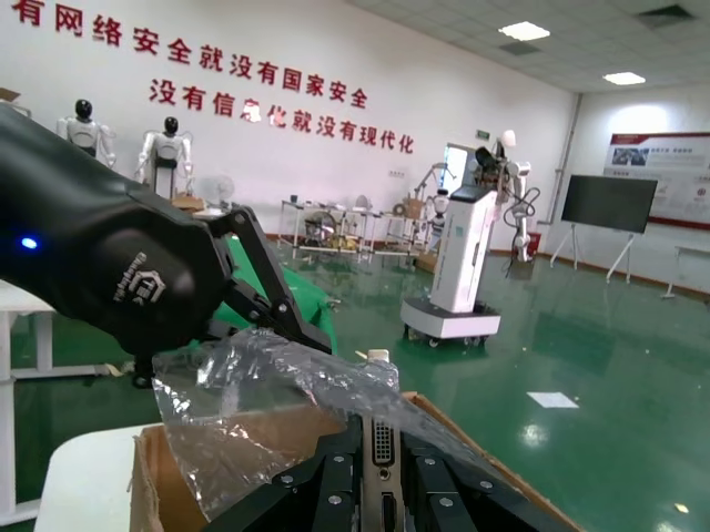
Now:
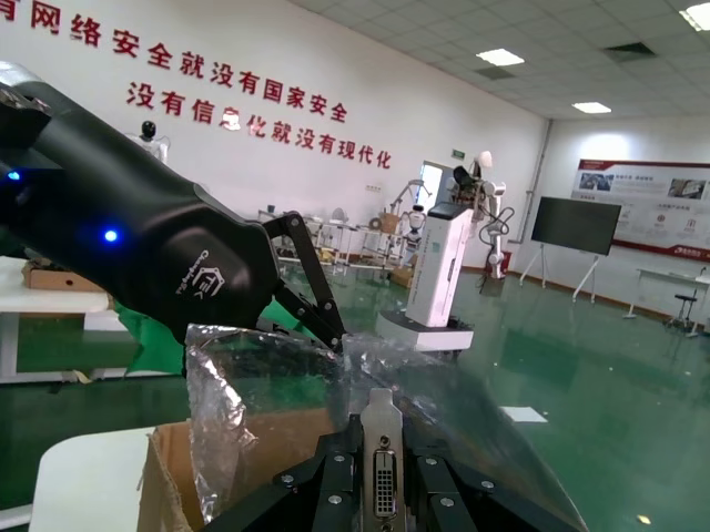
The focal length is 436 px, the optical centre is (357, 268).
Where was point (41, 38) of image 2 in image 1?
[65, 41]
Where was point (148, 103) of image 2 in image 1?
[169, 99]
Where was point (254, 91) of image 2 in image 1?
[273, 81]
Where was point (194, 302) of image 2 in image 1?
[136, 308]
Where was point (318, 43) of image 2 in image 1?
[335, 29]
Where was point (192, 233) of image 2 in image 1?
[125, 235]
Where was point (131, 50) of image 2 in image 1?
[151, 47]
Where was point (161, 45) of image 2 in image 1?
[180, 41]
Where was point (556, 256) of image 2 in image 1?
[588, 236]
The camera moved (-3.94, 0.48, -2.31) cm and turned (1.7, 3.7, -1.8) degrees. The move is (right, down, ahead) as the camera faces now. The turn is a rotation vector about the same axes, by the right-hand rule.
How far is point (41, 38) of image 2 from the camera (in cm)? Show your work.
In image 1: (65, 41)
Lens distortion: small
Without the rotation = (65, 41) rotated by (-1.7, -3.7, 1.8) degrees = (35, 37)
Parallax in x = 35 − 41 = -6 px, too small to triangulate
Depth ≈ 487.4 cm
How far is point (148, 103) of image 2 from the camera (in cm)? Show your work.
In image 1: (169, 99)
Lens distortion: small
Without the rotation = (169, 99) rotated by (-1.7, -3.7, 1.8) degrees = (142, 103)
Parallax in x = 142 − 148 = -6 px, too small to triangulate
Depth ≈ 544.9 cm
